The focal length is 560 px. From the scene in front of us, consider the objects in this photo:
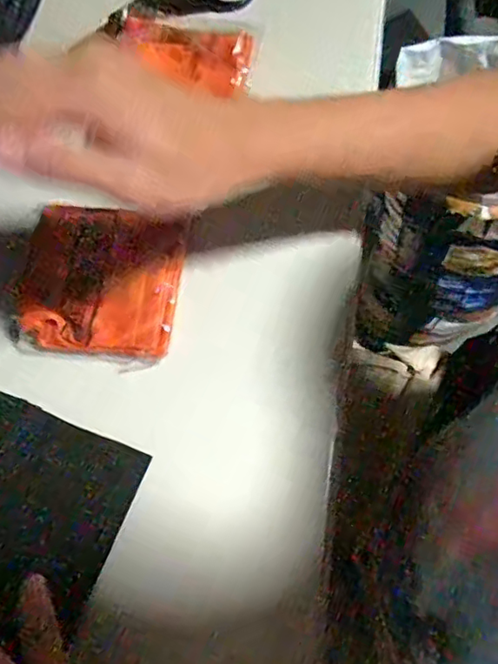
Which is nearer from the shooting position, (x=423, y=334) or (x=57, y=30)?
(x=57, y=30)

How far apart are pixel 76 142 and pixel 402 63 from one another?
71.4cm

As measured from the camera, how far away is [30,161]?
0.267 metres

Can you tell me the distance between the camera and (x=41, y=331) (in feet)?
1.392

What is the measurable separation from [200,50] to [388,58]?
1.627ft

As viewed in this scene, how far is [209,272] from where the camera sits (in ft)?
1.446

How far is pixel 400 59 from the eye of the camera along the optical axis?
2.731 feet

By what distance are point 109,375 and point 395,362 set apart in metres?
0.320

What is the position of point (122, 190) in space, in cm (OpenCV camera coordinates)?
(-6.1, -6.9, 27.9)

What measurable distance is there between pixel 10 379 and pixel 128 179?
22.2 centimetres

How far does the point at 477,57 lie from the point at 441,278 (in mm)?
332

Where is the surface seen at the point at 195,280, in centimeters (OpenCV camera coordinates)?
(-4.0, -3.9, 43.9)

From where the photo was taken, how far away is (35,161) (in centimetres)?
26.8

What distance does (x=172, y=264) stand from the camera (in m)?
0.437

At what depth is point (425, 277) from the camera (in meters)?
0.920

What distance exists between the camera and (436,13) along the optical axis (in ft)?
2.838

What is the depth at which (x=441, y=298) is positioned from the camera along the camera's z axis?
0.966m

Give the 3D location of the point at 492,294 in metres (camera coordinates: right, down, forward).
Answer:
(0.409, -0.063, 0.929)

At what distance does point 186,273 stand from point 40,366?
0.130 m
